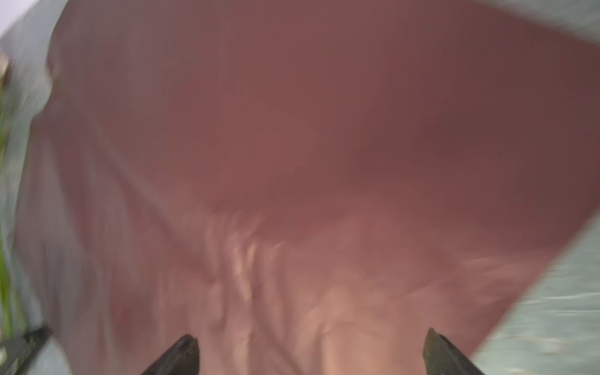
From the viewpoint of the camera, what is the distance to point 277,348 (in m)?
0.211

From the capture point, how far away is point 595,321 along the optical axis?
12.7cm

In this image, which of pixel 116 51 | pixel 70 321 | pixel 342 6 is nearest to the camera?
pixel 342 6

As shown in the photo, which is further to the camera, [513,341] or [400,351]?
[400,351]

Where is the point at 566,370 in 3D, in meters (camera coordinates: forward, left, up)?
(0.130, -0.140, -0.090)

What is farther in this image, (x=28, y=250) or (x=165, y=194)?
(x=28, y=250)

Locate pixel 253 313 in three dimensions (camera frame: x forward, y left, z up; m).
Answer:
(0.223, 0.039, -0.100)

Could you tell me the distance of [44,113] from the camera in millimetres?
408

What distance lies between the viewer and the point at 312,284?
199mm

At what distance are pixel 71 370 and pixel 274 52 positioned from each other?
0.446 meters

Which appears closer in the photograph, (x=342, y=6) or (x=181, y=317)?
(x=342, y=6)

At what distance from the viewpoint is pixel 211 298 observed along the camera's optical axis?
0.245 meters

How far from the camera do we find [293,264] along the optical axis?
208mm

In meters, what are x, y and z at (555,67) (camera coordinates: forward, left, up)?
(0.140, -0.138, 0.061)

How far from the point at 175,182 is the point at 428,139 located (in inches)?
9.19

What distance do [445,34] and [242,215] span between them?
0.192m

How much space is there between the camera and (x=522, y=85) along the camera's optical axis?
0.147 metres

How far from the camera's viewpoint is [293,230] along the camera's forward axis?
209 millimetres

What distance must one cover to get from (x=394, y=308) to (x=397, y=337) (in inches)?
0.69

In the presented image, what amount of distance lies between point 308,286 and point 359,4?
196 mm

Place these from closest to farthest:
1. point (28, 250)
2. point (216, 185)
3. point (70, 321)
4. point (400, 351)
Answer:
1. point (400, 351)
2. point (216, 185)
3. point (70, 321)
4. point (28, 250)

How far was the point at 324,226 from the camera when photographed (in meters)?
0.197

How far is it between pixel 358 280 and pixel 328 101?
0.124 meters
